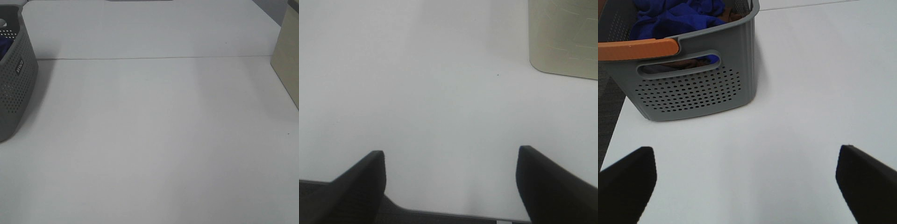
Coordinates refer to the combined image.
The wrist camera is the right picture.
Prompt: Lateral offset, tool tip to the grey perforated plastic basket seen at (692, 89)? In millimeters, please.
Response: left: 87 millimeters

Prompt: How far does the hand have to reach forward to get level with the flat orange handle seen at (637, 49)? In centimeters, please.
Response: 20 centimeters

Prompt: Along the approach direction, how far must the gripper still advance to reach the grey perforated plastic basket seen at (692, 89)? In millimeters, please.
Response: 267 millimeters

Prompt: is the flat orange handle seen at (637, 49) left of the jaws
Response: yes

